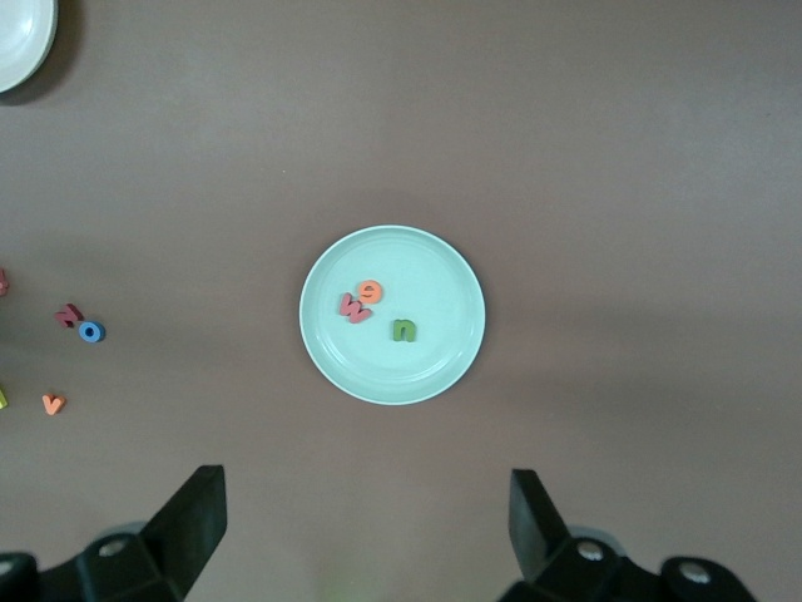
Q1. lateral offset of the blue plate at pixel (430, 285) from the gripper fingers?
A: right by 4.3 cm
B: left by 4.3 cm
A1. A: right by 4.3 cm

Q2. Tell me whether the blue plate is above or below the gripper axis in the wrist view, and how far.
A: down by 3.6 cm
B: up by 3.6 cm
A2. B: up by 3.6 cm

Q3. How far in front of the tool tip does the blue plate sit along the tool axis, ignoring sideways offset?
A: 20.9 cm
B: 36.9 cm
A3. B: 36.9 cm

